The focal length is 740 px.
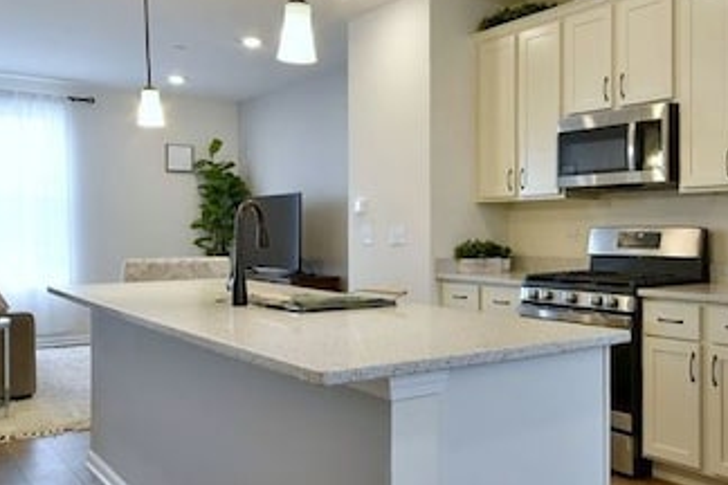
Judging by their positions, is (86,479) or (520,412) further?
(86,479)

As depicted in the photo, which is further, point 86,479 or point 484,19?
point 484,19

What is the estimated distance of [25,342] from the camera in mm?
5413

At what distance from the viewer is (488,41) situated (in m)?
4.50

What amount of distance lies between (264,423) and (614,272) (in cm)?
243

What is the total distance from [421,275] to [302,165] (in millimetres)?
3321

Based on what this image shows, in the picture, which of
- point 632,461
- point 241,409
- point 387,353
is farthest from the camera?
point 632,461

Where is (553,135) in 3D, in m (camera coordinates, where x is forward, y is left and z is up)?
(4.06, -1.08, 0.60)

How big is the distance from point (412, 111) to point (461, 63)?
43cm

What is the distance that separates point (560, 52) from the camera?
13.2 ft

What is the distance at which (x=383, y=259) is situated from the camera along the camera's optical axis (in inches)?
193

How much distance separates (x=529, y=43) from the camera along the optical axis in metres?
4.21

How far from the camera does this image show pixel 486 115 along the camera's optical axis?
14.9 feet

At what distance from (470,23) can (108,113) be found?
4667 millimetres

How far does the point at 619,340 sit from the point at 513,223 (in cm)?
289

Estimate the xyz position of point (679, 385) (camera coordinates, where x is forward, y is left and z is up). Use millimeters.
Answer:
(3139, -1399, -631)

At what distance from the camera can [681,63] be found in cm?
338

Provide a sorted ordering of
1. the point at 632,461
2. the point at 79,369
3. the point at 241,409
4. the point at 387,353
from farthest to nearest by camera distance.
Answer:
the point at 79,369, the point at 632,461, the point at 241,409, the point at 387,353

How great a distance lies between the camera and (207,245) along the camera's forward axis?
8.31 m

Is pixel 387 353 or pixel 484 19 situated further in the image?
pixel 484 19

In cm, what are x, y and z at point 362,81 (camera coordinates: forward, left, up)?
(505, -1, 110)

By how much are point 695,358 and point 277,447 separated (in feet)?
6.35

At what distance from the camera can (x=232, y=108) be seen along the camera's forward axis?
28.6ft
